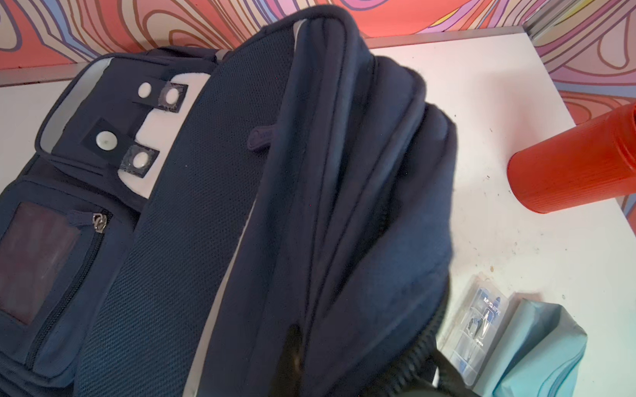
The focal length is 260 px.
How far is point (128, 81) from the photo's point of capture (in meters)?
0.27

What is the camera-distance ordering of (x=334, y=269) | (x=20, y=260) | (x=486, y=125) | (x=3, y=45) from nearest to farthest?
(x=334, y=269), (x=20, y=260), (x=3, y=45), (x=486, y=125)

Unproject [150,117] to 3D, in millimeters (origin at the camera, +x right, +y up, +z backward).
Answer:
(-182, 82, -264)

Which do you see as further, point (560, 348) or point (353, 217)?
point (560, 348)

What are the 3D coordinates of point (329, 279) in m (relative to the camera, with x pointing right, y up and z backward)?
(0.003, -0.025, -0.087)

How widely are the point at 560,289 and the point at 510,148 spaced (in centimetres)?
22.4

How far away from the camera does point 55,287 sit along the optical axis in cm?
21.8

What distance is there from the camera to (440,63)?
1.628 feet

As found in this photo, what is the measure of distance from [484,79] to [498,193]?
21.5cm

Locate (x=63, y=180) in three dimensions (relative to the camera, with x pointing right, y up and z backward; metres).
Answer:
(-0.270, 0.018, -0.252)

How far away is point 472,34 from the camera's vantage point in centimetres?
54.8

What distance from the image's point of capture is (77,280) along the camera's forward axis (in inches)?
8.77

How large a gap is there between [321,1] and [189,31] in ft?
0.66

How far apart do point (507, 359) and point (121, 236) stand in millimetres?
470

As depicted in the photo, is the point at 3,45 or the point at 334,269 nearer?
the point at 334,269

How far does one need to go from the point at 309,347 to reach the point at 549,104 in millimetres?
679

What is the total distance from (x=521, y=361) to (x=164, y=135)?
495 millimetres

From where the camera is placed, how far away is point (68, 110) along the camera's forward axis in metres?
0.26

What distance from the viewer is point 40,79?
1.032 feet

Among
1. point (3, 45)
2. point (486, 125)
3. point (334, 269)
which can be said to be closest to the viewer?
point (334, 269)

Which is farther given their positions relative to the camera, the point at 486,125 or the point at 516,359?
the point at 486,125

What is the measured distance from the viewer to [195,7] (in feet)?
1.09

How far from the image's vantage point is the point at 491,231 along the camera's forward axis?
1.390 ft
